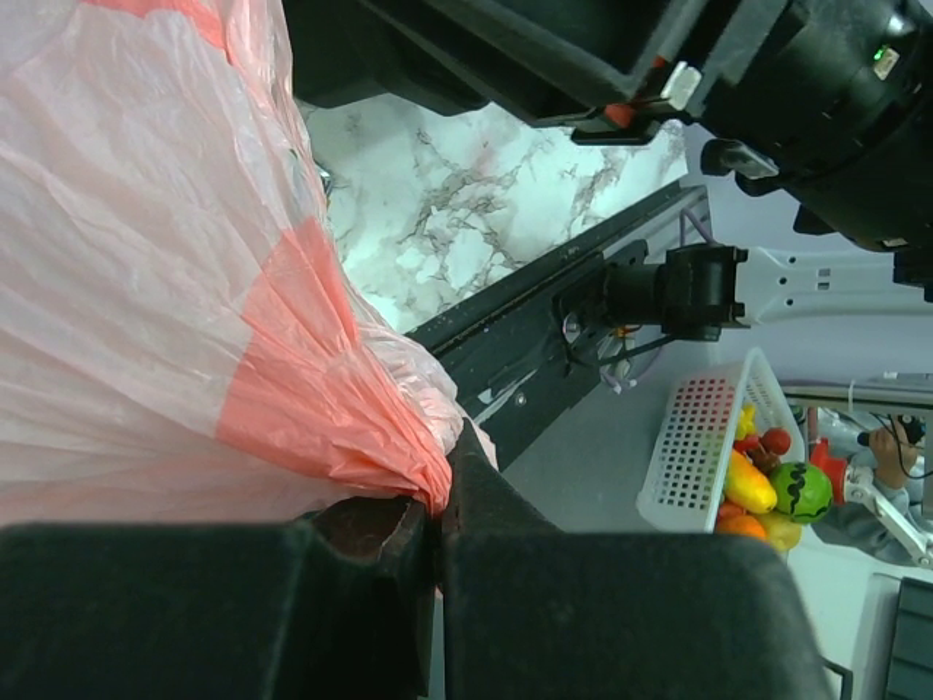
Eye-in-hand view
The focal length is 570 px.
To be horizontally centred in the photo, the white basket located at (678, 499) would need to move left.
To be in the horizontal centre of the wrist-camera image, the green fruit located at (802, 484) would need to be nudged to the left.
